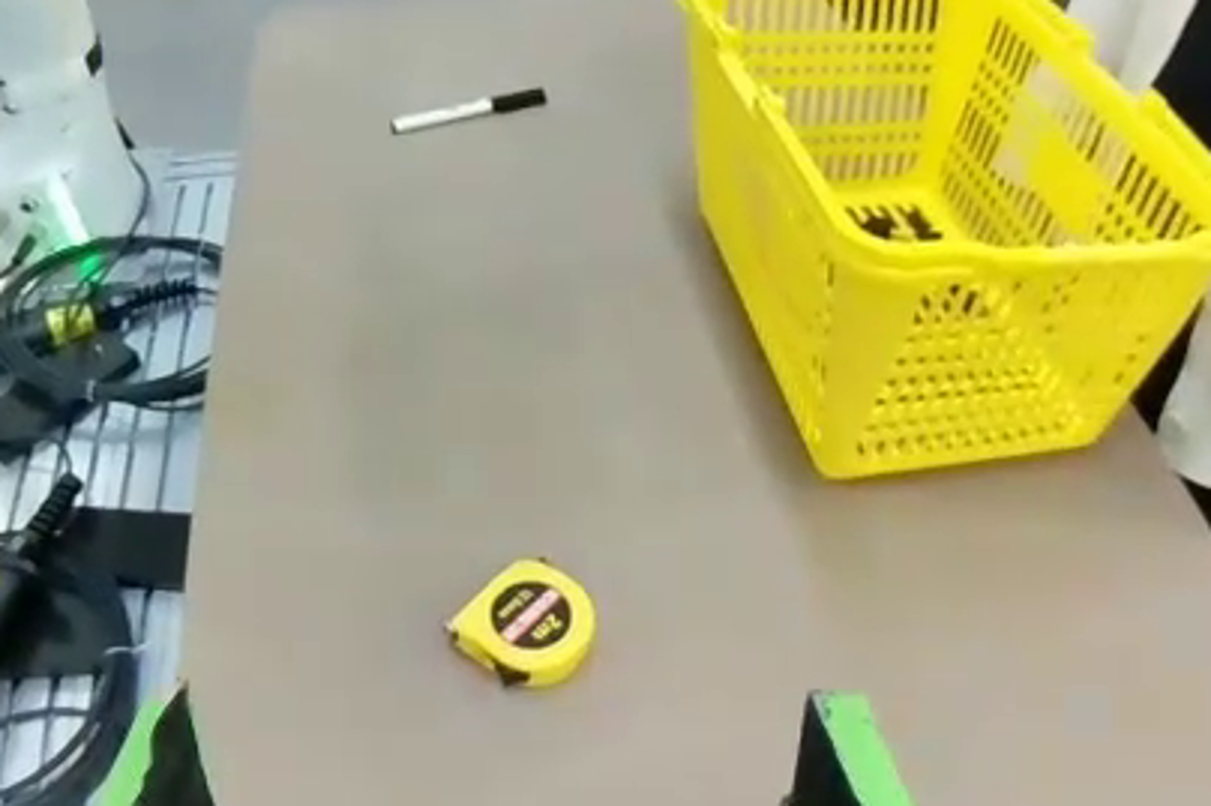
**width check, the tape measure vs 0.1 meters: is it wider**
No.

